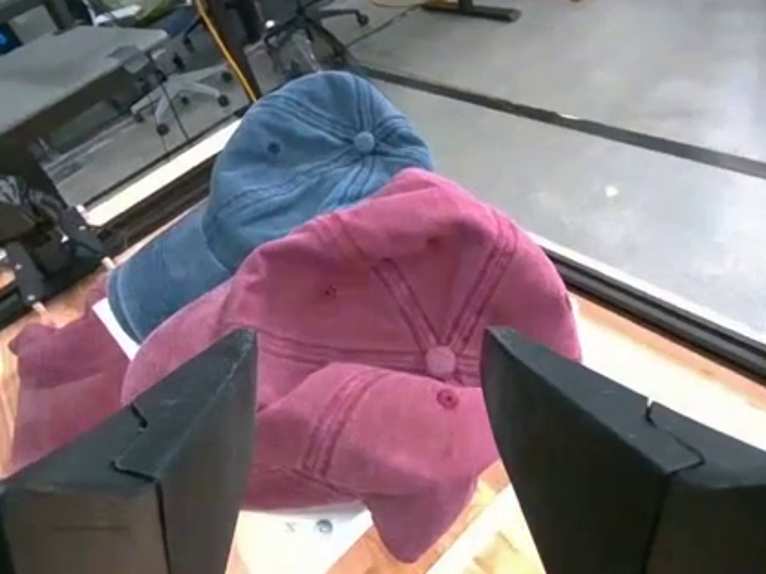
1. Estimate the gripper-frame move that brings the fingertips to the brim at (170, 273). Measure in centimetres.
left by 11.7 centimetres, down by 10.6 centimetres and forward by 28.7 centimetres
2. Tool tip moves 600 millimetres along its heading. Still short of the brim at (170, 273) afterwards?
no
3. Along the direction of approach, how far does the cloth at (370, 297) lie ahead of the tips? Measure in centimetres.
about 19.6 centimetres
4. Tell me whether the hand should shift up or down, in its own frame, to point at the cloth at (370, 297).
down
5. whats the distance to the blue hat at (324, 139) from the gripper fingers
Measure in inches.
about 13.4 inches
